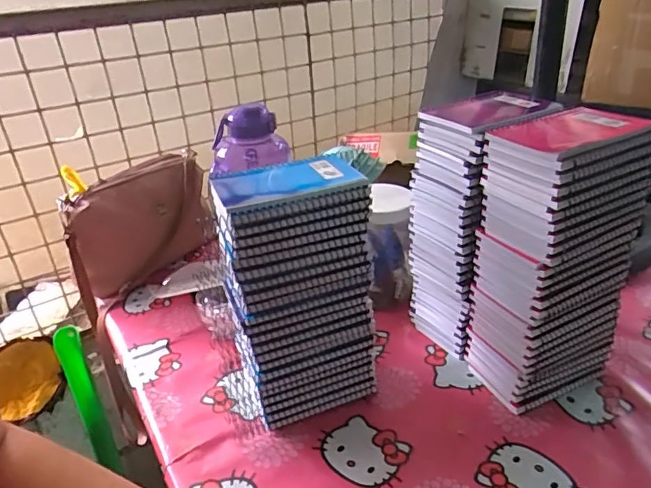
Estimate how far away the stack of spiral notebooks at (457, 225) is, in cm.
60.5
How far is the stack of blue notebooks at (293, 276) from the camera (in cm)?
53.2
